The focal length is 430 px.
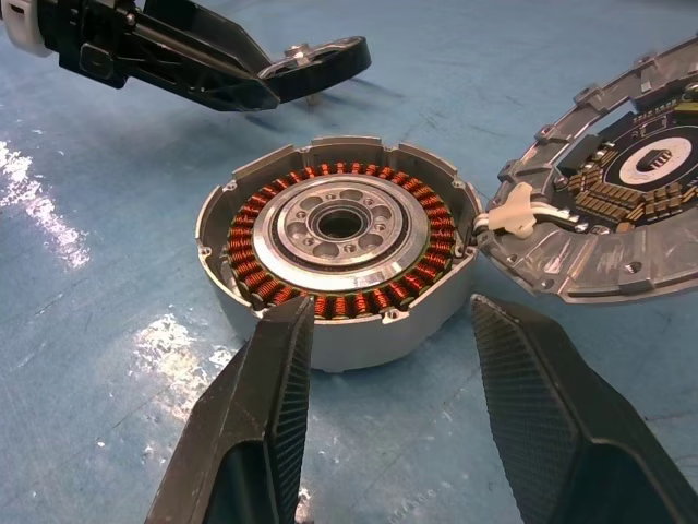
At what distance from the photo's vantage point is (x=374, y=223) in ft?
0.500

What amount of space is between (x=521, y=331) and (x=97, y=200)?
221 millimetres

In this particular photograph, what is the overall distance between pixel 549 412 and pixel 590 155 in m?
0.096

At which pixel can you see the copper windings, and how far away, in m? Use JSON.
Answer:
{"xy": [327, 299], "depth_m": 0.132}

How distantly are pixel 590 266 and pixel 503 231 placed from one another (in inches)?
1.44

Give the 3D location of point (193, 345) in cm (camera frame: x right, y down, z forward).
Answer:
(-5.5, 3.0, 15.6)

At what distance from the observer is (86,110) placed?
29.8 cm

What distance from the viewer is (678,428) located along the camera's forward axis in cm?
12.5

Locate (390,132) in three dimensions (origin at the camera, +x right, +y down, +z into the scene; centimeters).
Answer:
(2.7, -7.8, 25.7)

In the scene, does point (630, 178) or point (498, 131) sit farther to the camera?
point (498, 131)

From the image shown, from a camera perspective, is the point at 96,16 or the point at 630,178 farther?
the point at 96,16

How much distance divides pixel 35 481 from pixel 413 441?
11.2 centimetres

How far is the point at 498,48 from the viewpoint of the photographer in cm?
33.5

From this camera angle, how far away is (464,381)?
0.140 metres

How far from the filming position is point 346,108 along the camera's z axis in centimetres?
28.1

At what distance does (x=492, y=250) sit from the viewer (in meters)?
0.128

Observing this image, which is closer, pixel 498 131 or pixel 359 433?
pixel 359 433

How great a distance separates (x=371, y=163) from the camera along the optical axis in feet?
0.599

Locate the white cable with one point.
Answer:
(554, 211)
